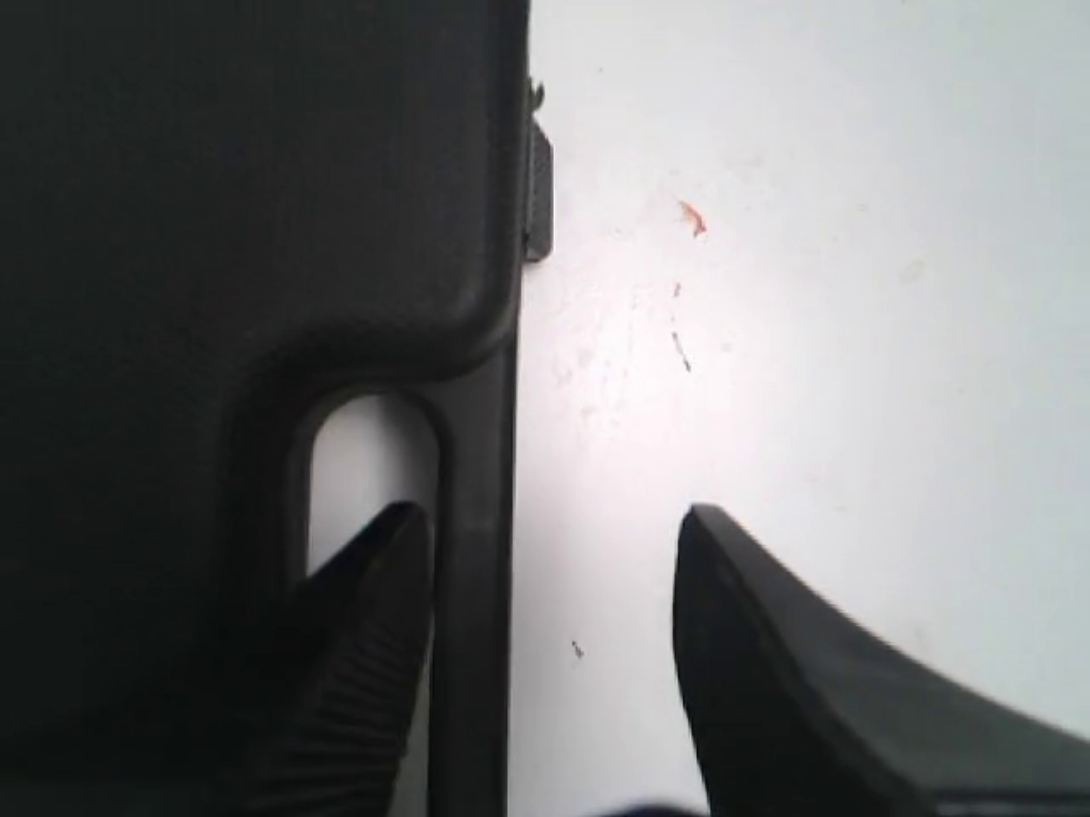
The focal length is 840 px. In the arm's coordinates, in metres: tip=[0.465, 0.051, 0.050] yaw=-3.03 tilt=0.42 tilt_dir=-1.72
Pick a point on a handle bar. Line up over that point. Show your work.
Handle bar: pixel (474, 564)
Where the gripper would land: (529, 571)
Error right in the image ≈ -0.010 m
Error up in the image ≈ 0.001 m
Image right, in the arm's axes = (cos(yaw), sin(yaw)) = (cos(-3.03), sin(-3.03)) = (-0.994, -0.111)
Image up, in the arm's axes = (-sin(yaw), cos(yaw)) = (0.111, -0.994)
Move = error right × image right + error up × image up = -0.010 × (-0.994, -0.111) + 0.001 × (0.111, -0.994) = (0.010, 0.000) m
Target = tip + move = (0.465, 0.051) + (0.010, 0.000) = (0.475, 0.051) m
Distance to move = √(0.010² + 0.000²) = 0.010 m
Already lined up (within 0.02 m)? 0.010 < 0.02, so yes
